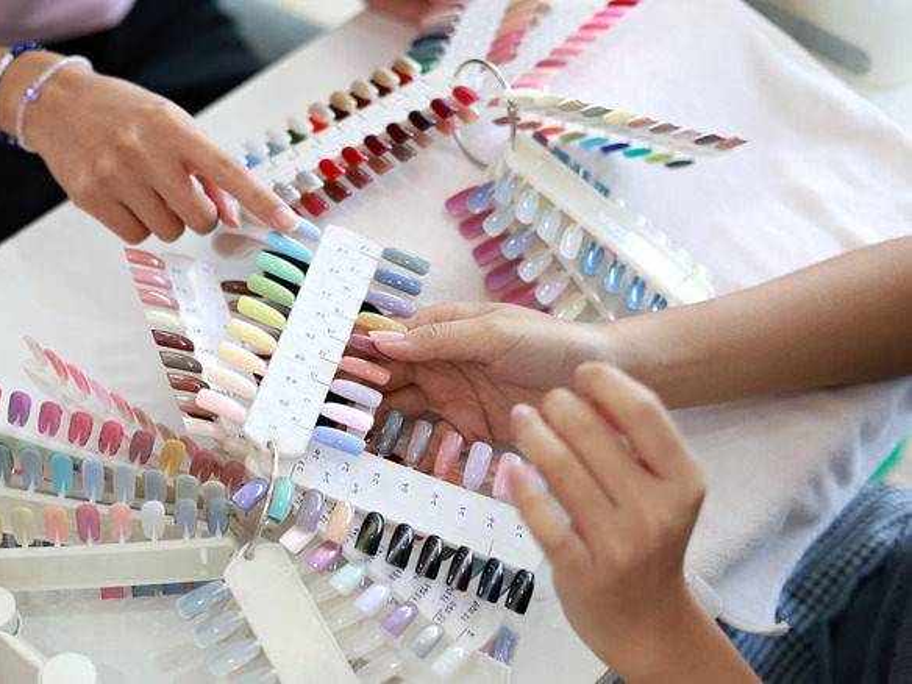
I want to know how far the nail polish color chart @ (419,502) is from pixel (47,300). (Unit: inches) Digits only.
9.8
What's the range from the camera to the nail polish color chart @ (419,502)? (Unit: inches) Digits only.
28.3
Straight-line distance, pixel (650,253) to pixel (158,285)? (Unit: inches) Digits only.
10.8
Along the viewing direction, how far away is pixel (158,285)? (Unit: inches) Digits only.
30.4
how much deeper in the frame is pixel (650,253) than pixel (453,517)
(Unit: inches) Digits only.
4.6
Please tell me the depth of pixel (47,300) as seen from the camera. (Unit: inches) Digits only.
32.7
